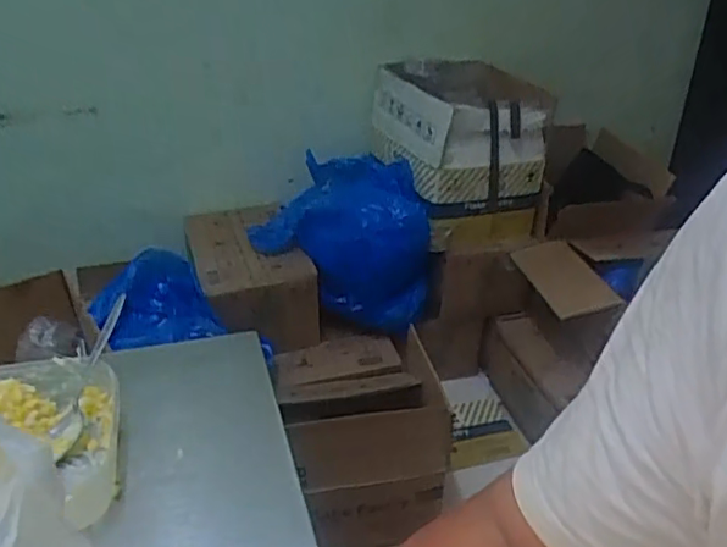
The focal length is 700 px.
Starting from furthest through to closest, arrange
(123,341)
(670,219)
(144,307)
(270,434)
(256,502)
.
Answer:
(670,219) > (144,307) > (123,341) > (270,434) > (256,502)

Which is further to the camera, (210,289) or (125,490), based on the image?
(210,289)

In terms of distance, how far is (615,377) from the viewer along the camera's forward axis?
1.070ft

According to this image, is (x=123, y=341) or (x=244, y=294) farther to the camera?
(x=244, y=294)

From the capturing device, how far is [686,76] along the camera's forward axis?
2.195m

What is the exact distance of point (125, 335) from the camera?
137.5 cm

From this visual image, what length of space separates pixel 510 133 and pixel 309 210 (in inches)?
19.80

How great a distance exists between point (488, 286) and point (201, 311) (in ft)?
2.398

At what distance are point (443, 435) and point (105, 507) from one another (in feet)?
2.697

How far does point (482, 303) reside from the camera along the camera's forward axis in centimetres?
179.6

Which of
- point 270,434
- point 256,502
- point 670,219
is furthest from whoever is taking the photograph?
point 670,219

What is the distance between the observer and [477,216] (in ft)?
5.481

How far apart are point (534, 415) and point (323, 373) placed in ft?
1.978

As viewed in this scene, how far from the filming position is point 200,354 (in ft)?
2.435

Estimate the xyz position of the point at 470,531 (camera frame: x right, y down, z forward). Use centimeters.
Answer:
(6.0, 14.4, 38.9)

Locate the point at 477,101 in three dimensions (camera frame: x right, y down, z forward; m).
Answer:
(0.261, -0.392, 1.591)

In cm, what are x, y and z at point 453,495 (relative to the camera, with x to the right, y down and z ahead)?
(20.9, 51.6, 162.1)

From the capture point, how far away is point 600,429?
0.325 m

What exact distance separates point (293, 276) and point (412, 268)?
0.288m

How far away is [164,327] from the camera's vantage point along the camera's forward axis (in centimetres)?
143.7

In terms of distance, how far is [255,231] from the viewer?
1.663m

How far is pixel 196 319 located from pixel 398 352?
1.503 ft

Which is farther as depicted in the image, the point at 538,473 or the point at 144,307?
the point at 144,307
